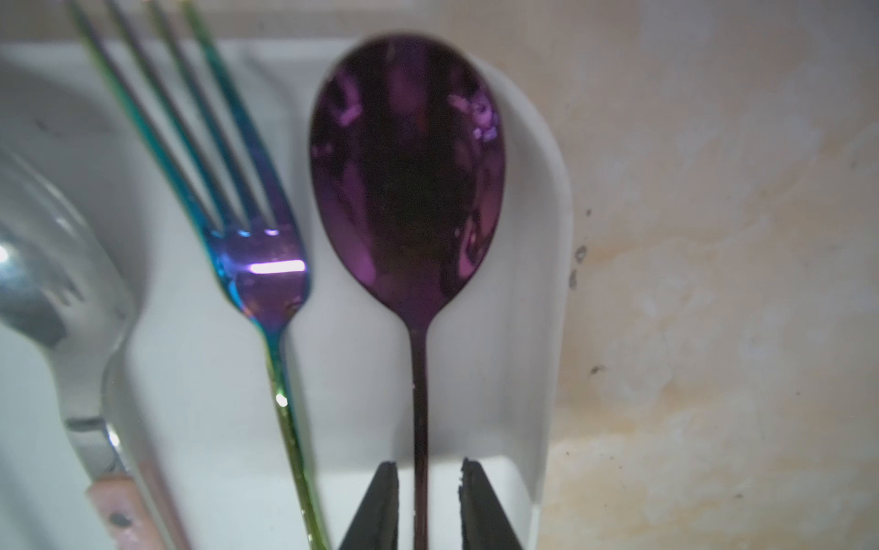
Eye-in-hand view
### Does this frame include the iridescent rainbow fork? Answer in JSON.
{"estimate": true}

